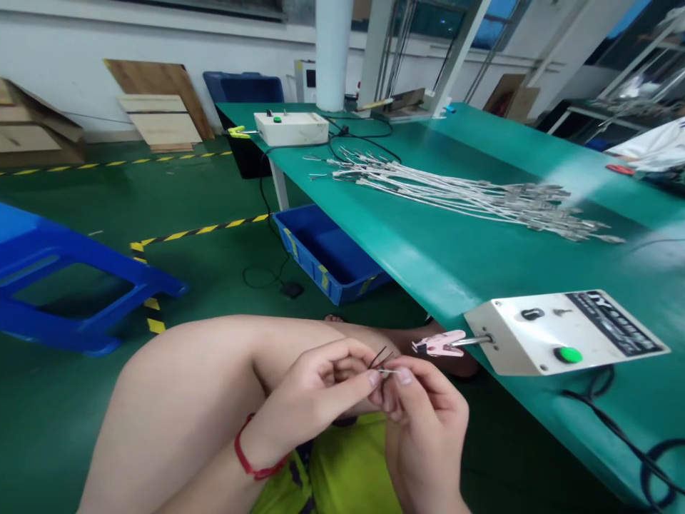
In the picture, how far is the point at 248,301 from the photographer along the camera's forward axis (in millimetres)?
995

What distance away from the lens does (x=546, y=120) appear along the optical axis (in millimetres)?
1628

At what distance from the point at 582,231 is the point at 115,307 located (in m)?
1.356

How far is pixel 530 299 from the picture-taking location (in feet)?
0.776

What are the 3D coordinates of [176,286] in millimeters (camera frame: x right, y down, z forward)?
(-727, 173, 1035)

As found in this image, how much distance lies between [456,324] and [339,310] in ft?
2.572

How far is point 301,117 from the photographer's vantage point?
21.54 inches

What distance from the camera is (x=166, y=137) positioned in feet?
5.640

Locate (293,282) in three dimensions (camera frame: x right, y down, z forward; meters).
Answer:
(-0.227, 0.158, 1.072)

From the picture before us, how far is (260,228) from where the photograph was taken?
1.282 m

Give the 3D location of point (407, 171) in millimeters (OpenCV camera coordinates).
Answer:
(149, -257, 501)

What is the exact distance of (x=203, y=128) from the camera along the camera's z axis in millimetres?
1820

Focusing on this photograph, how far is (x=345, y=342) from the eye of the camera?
0.733 feet

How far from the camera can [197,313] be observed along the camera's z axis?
3.171ft

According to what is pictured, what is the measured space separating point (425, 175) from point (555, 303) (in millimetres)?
412
